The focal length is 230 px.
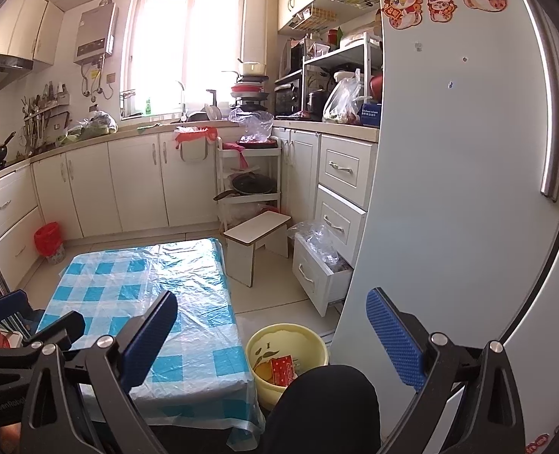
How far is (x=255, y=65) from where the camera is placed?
1503mm

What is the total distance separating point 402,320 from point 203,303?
456mm

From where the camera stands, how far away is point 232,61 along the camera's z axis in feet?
5.308

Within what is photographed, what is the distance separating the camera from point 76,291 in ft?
1.388

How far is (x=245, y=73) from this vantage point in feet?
4.986

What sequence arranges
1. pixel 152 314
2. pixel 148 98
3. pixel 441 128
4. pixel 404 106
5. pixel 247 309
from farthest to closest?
1. pixel 148 98
2. pixel 247 309
3. pixel 404 106
4. pixel 441 128
5. pixel 152 314

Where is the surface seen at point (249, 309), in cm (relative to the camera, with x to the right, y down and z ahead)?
(-13.5, 37.7, 101.6)

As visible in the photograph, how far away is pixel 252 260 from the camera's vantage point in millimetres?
1095

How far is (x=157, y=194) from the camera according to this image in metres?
1.412

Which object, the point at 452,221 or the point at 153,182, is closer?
the point at 452,221

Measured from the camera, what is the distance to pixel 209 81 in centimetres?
162.6

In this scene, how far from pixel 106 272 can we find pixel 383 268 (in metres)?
0.716

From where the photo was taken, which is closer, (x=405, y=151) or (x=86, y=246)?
(x=405, y=151)

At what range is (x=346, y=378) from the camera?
0.748ft

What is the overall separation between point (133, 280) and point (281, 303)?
2.340 ft

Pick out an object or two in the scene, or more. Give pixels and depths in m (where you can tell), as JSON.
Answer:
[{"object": "small white stool", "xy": [259, 235], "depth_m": 1.116}, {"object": "open bottom drawer", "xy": [321, 273], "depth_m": 0.840}, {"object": "white fridge", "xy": [461, 201], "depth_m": 0.276}, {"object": "yellow bucket", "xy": [287, 356], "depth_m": 0.648}, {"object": "red-lined bin", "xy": [48, 241]}, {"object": "low table", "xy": [136, 277], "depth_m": 0.520}]

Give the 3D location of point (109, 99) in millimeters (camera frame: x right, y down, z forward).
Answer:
(-1445, -1097, 1367)

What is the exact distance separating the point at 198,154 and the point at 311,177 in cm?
71.8
